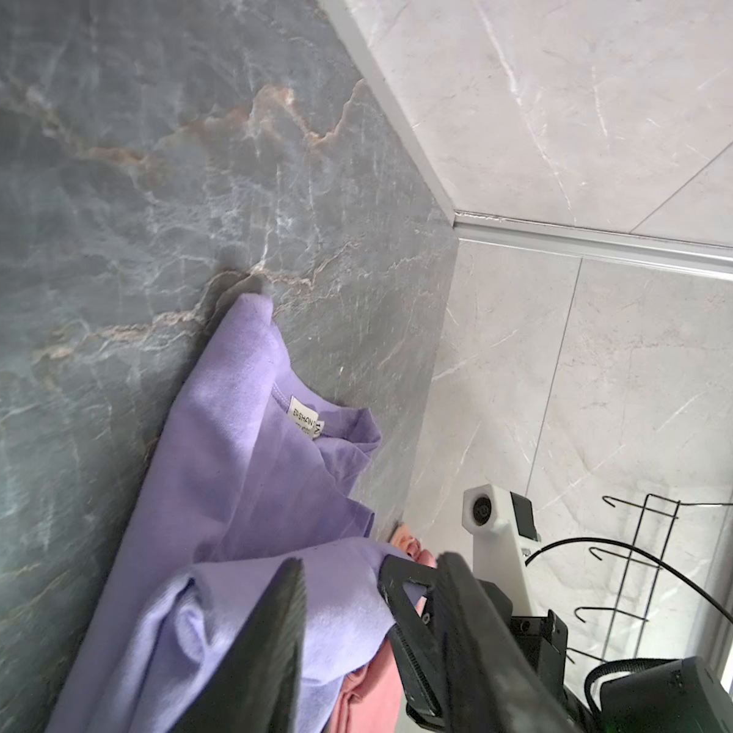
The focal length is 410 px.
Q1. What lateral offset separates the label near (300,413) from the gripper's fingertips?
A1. 1.4 in left

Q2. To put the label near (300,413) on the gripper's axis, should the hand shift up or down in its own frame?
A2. down

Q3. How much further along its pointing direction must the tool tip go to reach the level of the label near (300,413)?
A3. 4.9 in

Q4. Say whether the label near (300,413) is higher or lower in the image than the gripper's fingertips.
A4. higher

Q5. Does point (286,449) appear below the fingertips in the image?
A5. no

